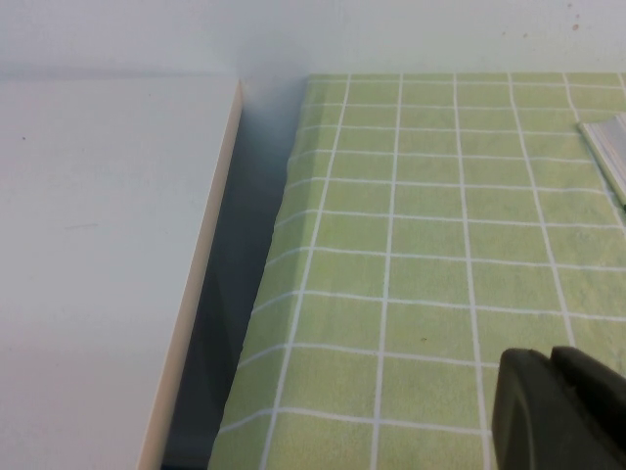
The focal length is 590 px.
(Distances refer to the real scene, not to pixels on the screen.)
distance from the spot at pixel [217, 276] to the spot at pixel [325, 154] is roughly 347 mm
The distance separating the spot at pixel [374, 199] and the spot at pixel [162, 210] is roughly 146 mm.
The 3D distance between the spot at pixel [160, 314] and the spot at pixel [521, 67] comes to 409 mm.
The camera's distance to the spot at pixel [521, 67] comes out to 551 mm.
